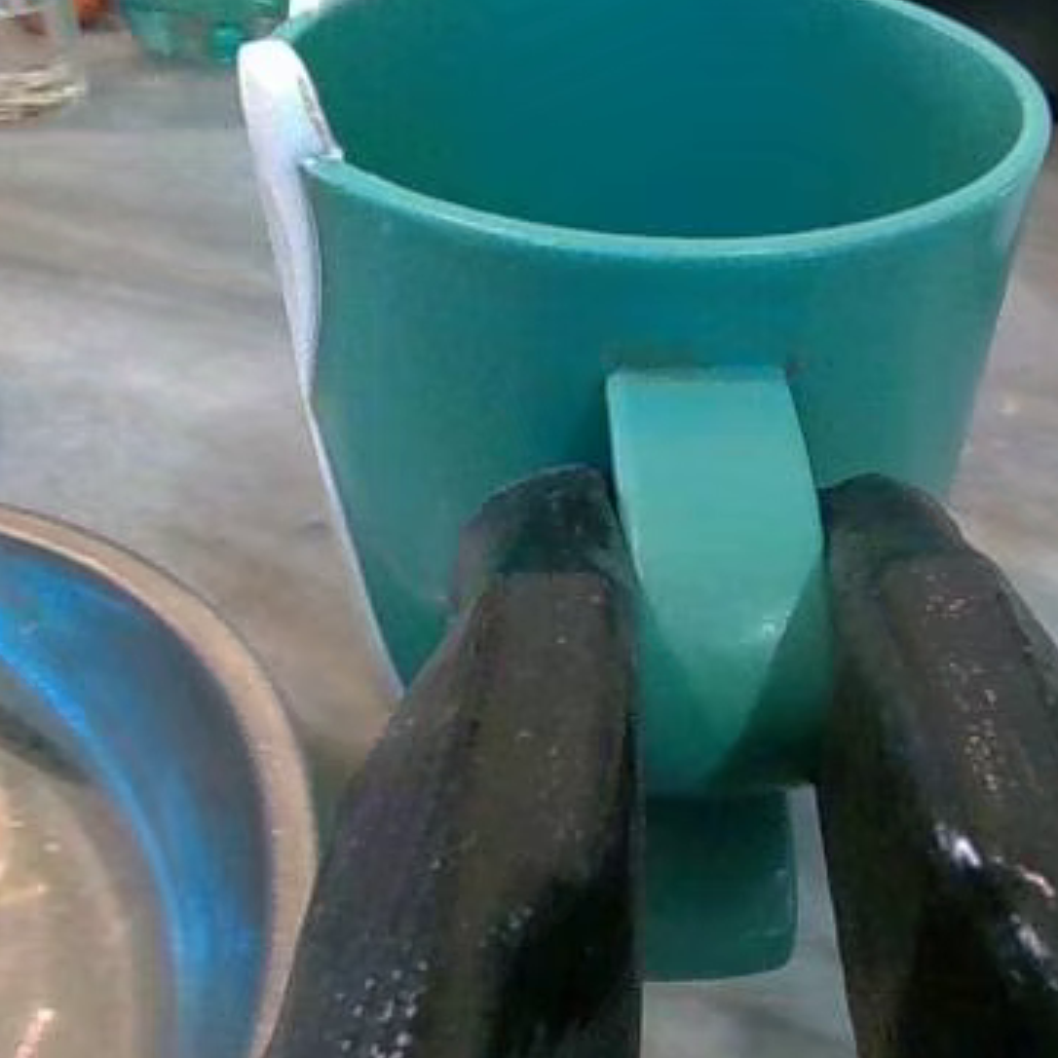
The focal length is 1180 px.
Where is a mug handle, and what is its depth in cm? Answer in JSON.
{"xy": [714, 489], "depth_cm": 8.5}
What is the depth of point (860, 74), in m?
0.153
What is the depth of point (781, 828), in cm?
8.9
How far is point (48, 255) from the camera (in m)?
0.291
